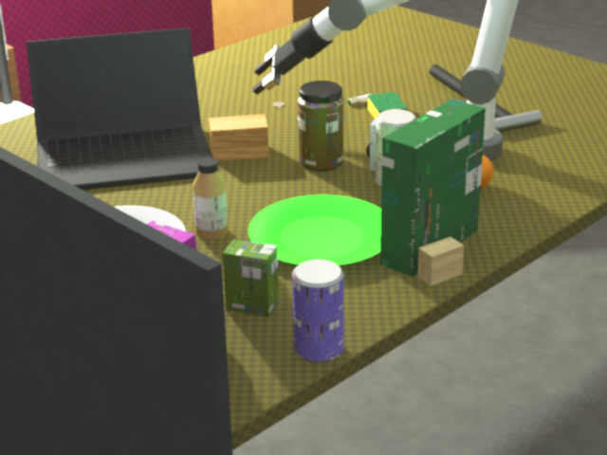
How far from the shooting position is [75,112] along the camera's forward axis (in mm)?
2146

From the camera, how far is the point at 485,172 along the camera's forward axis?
1.925m

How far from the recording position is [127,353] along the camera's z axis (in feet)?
4.807

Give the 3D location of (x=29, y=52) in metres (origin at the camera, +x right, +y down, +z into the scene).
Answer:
(-0.500, -0.320, 2.143)

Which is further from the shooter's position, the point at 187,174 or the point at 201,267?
the point at 187,174

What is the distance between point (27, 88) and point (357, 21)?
2358 millimetres

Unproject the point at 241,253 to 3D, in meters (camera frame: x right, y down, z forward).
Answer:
(-0.085, 0.036, 1.598)

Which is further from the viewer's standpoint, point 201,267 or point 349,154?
point 349,154

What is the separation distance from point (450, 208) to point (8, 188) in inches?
25.22

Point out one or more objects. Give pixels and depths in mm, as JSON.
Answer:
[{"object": "can", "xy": [318, 310], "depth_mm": 1488}, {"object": "plate", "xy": [320, 228], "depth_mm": 1840}]

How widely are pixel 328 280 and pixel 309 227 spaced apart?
0.374m

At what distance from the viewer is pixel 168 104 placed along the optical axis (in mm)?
2175

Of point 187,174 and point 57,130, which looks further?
point 57,130

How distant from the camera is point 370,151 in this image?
6.593 feet

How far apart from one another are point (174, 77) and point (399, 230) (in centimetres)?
67.9

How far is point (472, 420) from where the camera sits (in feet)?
8.738

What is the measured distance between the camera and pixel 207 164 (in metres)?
1.781

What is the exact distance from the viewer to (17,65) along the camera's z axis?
13.269ft
